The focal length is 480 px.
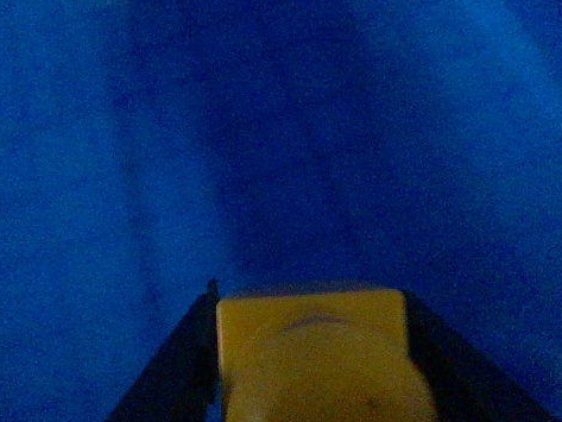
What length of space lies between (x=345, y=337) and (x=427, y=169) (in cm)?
16.2

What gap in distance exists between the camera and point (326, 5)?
0.252 m

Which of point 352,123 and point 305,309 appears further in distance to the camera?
point 352,123

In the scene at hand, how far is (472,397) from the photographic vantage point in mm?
72

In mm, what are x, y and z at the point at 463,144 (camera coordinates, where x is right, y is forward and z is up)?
(84, 225, 31)

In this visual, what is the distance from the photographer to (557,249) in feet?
0.677

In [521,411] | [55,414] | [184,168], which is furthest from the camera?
[184,168]

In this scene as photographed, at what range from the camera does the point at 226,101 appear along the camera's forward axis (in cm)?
23.8

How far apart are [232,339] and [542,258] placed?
0.169 meters

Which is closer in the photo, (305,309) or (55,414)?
(305,309)

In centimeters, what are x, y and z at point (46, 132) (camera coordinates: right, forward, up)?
(-11.8, 23.8, 4.0)

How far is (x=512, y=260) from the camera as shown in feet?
0.675

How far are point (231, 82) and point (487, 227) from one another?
0.138 meters

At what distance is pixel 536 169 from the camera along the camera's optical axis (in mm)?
218

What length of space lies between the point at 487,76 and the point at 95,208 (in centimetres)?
19.7

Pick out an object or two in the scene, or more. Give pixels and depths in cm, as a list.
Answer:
- yellow block (321, 385): 7.0 cm

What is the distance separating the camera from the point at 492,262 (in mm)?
206

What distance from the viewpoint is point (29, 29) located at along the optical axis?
0.258 meters
